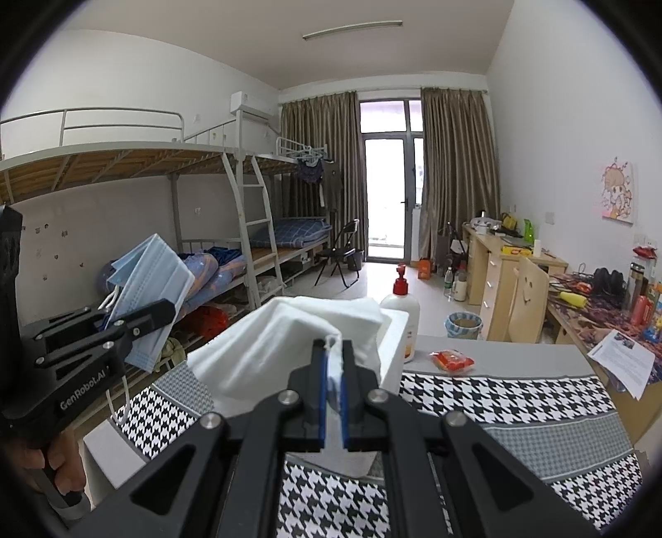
[INFO] the spot at pixel [306, 77] depth from viewpoint: 3.05 meters
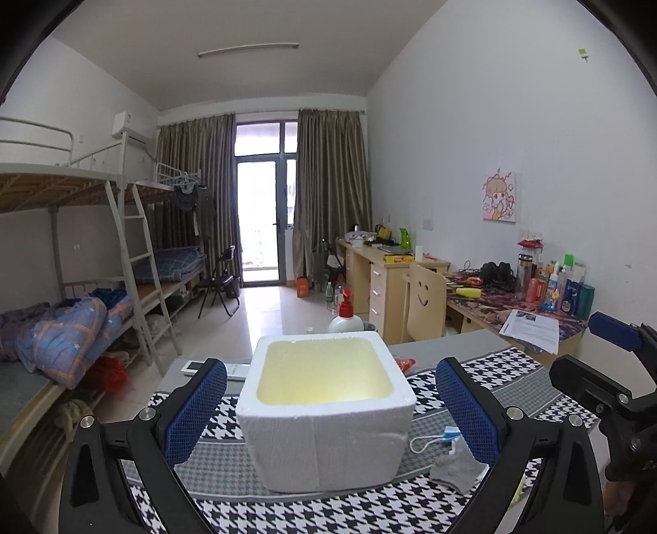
[INFO] the spot at pixel [239, 123] depth from viewpoint: 3.12 meters
